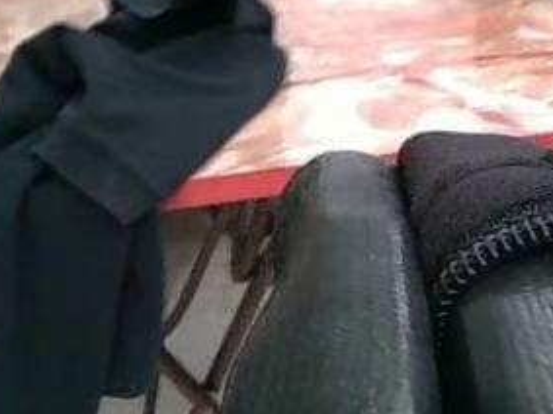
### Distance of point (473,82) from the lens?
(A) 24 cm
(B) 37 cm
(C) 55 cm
(C)

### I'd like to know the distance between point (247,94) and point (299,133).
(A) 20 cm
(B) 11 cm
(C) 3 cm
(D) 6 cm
(D)

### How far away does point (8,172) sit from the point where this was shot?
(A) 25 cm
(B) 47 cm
(B)

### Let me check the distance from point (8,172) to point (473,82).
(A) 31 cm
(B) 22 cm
(A)

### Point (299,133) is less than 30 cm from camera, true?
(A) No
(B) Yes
(A)

